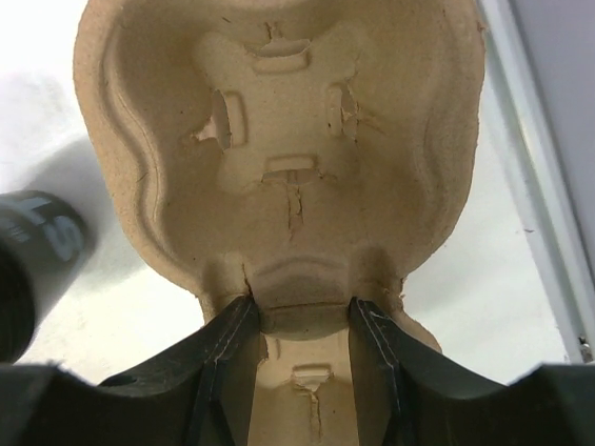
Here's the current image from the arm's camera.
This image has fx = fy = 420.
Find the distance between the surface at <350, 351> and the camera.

about 13.6 cm

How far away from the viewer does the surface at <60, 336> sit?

about 30.0 cm

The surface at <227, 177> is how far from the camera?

about 14.5 cm

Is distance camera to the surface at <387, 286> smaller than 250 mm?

yes

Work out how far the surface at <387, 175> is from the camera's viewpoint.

about 13.3 cm

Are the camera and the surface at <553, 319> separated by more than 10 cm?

yes

